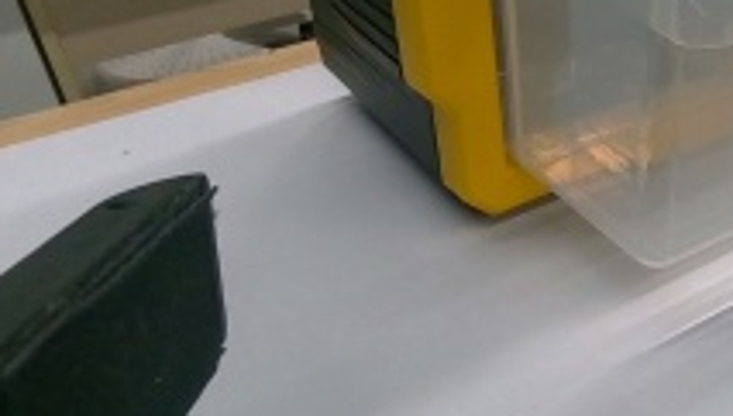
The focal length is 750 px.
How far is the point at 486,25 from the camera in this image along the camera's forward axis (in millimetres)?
212

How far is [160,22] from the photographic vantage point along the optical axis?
127.0cm

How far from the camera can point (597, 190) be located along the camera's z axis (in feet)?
0.663

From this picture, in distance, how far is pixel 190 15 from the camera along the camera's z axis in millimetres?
1284

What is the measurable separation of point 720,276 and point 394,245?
10.7cm

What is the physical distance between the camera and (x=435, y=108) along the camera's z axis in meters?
0.235

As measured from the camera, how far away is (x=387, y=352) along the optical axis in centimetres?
21.8

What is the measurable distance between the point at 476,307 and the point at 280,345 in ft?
0.192

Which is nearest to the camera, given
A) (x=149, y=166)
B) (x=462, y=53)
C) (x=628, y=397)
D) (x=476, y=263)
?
(x=628, y=397)

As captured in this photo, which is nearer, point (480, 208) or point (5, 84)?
point (480, 208)

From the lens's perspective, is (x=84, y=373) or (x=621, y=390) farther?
(x=621, y=390)

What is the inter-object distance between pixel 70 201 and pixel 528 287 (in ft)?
0.639

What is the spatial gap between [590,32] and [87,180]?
9.35 inches

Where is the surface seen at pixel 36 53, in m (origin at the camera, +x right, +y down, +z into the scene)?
(-0.505, -0.244, 1.242)

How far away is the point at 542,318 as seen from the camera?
217 millimetres

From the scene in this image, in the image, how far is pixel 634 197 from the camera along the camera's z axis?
186 millimetres

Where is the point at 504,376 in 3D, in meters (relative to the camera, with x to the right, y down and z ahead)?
(0.037, 0.045, 0.200)

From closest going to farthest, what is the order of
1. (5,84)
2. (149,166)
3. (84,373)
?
(84,373) → (149,166) → (5,84)

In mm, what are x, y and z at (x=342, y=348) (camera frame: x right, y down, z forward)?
(-6, 40, 222)

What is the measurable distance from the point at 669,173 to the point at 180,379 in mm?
132

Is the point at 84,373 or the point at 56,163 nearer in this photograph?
the point at 84,373

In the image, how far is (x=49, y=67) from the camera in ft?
4.083
